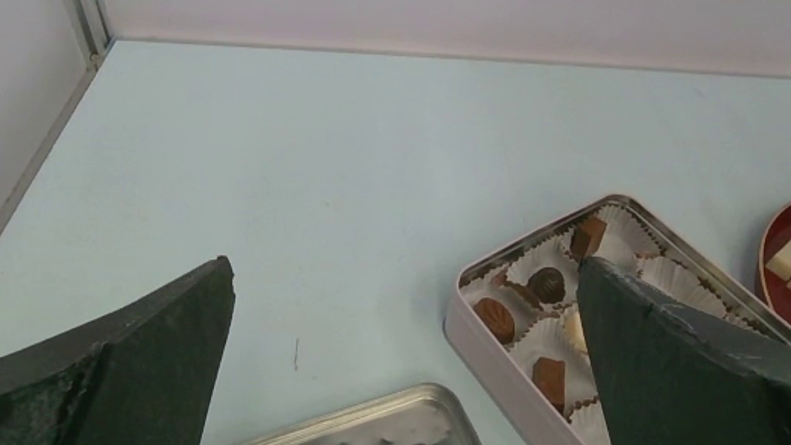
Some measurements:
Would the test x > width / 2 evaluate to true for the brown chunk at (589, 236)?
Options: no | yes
yes
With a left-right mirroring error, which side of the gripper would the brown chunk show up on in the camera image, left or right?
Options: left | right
left
